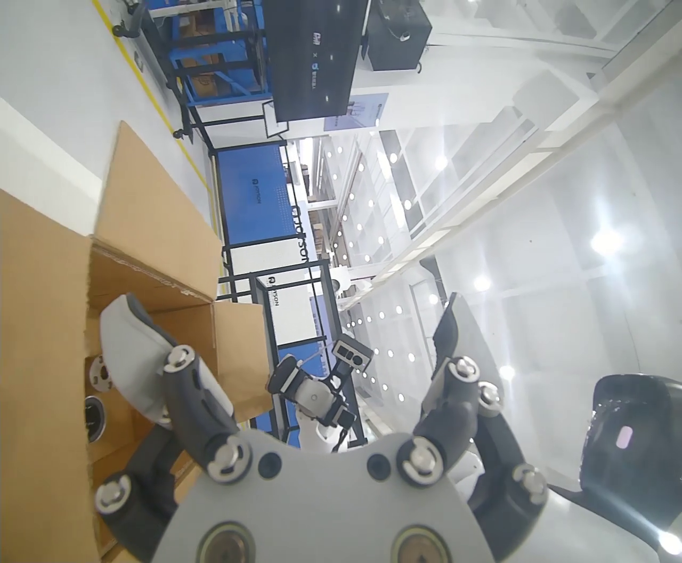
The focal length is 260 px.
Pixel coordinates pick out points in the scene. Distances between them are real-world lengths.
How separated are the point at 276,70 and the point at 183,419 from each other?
2.910m

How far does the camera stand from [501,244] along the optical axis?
413.5cm

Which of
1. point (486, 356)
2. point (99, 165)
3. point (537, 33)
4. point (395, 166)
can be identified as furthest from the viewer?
point (395, 166)

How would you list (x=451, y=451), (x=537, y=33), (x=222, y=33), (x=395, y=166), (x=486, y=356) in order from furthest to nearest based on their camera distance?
(x=395, y=166), (x=537, y=33), (x=222, y=33), (x=486, y=356), (x=451, y=451)

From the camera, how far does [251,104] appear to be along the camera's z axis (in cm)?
314.2

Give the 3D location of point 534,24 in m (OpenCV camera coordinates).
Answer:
(2.685, -3.364, 2.842)

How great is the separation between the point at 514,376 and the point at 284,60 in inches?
204.89

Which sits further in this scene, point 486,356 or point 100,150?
point 100,150

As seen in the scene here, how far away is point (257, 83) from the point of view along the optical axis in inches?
104.29

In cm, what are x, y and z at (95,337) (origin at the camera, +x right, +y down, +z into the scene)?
(-33.8, 7.5, 35.6)

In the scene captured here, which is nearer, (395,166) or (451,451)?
(451,451)

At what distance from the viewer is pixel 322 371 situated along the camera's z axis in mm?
3197

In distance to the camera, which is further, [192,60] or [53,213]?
[192,60]

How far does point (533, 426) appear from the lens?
377.5cm

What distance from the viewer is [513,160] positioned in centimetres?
353.8

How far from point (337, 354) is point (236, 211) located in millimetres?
3561

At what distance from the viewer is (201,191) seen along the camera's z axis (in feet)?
10.090

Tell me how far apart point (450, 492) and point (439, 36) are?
4.368 metres

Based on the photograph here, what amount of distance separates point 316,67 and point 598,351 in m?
4.700

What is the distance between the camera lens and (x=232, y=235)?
349.5 centimetres

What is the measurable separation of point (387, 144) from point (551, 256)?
11.201 feet

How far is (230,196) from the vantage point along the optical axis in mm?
3592

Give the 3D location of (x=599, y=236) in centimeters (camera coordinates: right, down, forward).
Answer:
(347.2, -62.5, 299.0)
